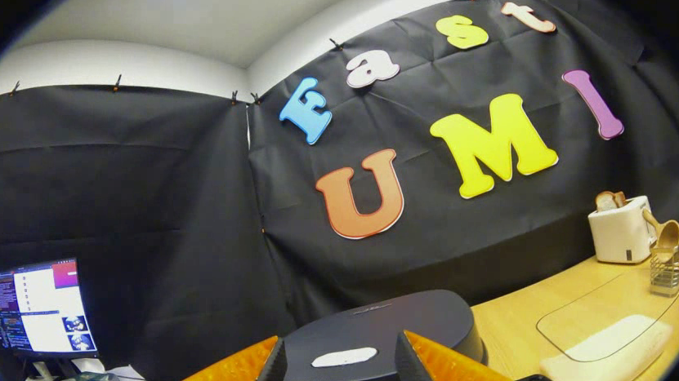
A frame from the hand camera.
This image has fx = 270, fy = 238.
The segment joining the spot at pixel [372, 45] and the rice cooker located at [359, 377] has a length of 1182 millimeters.
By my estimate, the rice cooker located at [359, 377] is 114 millimeters from the camera.
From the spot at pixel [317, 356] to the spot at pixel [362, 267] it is 604 millimeters.
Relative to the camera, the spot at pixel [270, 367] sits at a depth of 91 millimeters.
